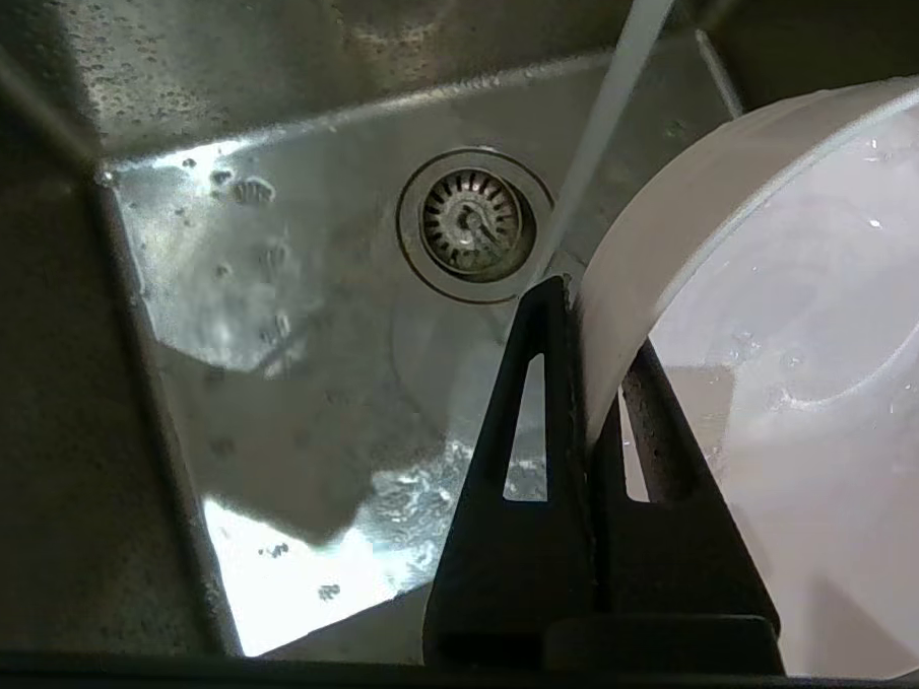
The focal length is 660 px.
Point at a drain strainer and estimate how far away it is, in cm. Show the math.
Location: (473, 203)
Endpoints: (446, 294), (491, 152)
Span in the image = √((491 - 446)² + (294 - 152)²) = 149 px
Real span ≈ 11.6 cm
Distance from the camera = focal length × real span / span in the image = 660 × 11.6 / 149 = 51.4 cm
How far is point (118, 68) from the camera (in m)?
0.371
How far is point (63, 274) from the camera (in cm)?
36.3
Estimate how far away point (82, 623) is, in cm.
26.7
